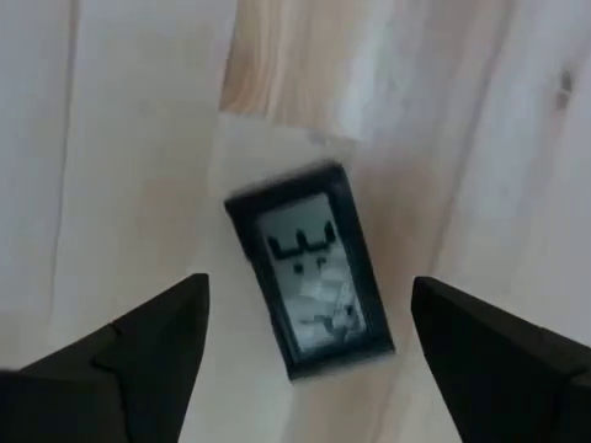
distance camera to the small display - 121 mm
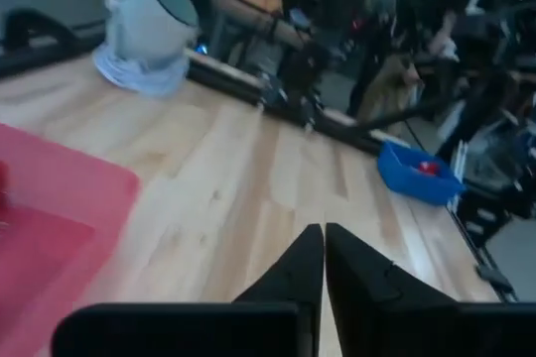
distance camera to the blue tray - 582 mm
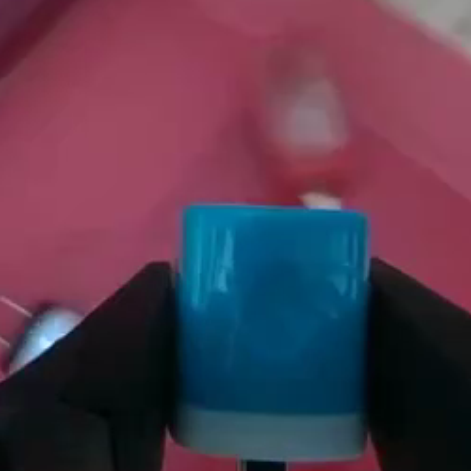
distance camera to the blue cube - 82 mm
